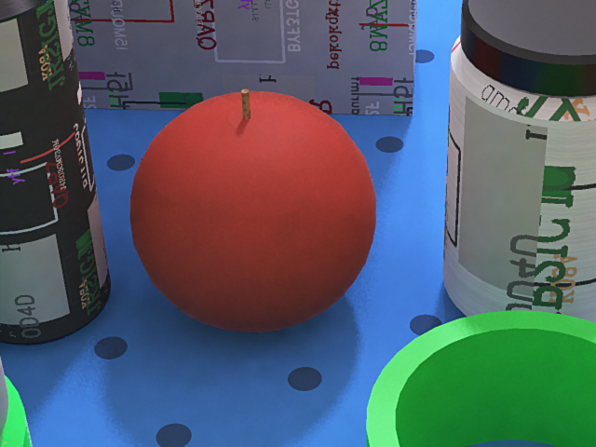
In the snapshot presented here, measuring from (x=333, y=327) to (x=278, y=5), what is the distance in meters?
0.144

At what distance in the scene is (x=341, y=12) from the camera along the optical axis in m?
0.568

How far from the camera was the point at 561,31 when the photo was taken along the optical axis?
1.393ft

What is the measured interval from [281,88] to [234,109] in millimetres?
129

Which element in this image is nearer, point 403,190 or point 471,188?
point 471,188

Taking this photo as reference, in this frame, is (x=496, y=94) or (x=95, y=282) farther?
(x=95, y=282)

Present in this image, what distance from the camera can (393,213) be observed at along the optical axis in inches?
21.49

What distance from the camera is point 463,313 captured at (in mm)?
500

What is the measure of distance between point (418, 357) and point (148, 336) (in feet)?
0.392

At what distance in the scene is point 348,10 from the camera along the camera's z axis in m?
0.568

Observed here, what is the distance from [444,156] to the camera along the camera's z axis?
0.574 meters

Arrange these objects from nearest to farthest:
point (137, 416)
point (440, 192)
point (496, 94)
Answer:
point (496, 94)
point (137, 416)
point (440, 192)

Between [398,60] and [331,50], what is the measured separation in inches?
1.09

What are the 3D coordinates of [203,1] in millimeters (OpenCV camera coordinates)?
(-38, -89, 571)

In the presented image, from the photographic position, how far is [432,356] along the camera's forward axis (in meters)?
0.416

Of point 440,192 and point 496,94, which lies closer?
point 496,94

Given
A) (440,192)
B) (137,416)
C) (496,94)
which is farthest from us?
(440,192)

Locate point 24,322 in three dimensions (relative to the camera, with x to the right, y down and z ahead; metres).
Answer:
(-0.093, 0.034, 0.483)

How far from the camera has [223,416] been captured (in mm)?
465

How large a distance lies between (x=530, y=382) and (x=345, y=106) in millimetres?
195

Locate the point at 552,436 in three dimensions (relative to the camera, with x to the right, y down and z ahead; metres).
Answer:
(0.080, 0.067, 0.448)

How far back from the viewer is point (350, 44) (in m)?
0.577

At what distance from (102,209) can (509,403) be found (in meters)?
0.190
